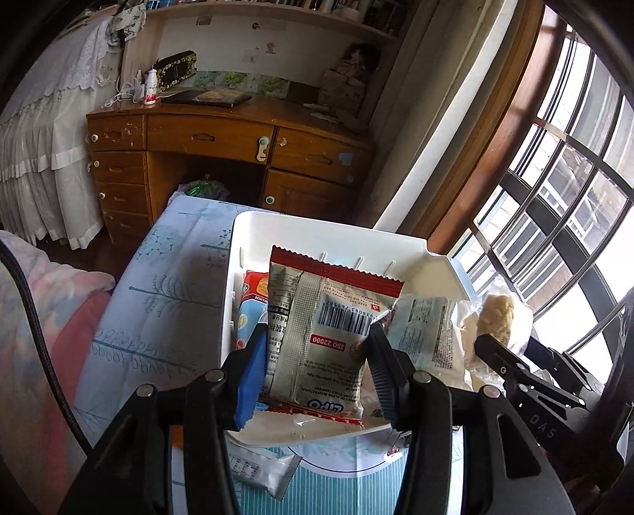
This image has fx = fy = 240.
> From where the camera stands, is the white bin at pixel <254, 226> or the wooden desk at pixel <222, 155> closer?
That's the white bin.
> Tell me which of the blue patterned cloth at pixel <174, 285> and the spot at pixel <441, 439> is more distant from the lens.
The blue patterned cloth at pixel <174, 285> is the more distant one.
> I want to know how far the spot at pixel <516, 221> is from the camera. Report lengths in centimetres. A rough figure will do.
The depth is 45 centimetres.
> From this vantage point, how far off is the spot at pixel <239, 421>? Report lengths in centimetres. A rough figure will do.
I'd say 6 centimetres.
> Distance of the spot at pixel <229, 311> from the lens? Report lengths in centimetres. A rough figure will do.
Estimated at 20 centimetres.
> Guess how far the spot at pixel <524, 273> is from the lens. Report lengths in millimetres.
About 418 millimetres from the camera.
